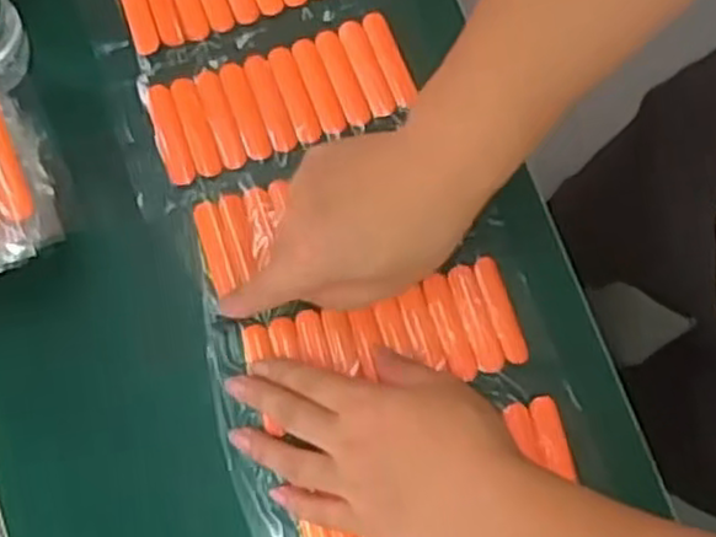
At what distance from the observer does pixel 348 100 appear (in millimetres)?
522

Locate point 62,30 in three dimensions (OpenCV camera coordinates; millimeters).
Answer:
(-181, -145, 525)

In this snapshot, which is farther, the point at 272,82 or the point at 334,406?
the point at 272,82

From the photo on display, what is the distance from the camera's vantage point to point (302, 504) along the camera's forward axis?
0.453 meters

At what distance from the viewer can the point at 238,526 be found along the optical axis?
1.684 ft

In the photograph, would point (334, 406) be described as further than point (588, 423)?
No

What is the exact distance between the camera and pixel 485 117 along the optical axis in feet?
1.246

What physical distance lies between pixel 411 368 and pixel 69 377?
7.92 inches

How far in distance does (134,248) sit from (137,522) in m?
0.161

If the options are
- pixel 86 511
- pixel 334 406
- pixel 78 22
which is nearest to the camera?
pixel 334 406

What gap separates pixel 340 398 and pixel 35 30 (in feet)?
0.956

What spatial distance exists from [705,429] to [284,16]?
0.356 m

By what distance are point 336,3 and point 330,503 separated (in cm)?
29.8

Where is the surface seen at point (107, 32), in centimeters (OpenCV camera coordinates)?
(-15.6, -14.6, 53.8)

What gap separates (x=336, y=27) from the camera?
532mm

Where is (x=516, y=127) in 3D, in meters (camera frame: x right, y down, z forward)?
(0.067, -0.061, 0.378)

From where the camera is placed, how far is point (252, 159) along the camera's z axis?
51.0 cm

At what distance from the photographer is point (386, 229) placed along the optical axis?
40.5cm

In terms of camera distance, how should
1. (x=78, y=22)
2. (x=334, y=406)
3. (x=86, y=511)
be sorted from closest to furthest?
(x=334, y=406) → (x=86, y=511) → (x=78, y=22)

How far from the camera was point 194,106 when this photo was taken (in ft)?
1.695

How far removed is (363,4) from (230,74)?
0.093m

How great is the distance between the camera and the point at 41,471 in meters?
0.474
